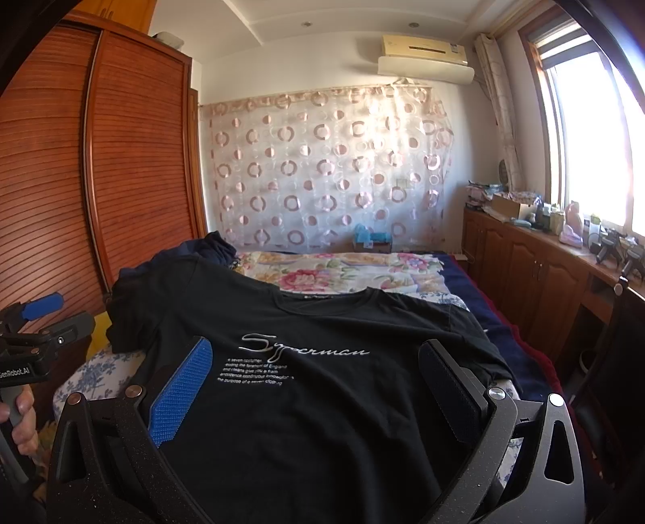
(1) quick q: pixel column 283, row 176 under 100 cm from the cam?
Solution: no
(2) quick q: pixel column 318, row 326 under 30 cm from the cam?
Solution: no
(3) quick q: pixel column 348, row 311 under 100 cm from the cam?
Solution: yes
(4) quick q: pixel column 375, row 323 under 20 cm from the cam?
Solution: no
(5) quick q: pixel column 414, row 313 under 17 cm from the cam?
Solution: no
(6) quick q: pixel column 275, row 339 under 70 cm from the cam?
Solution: yes
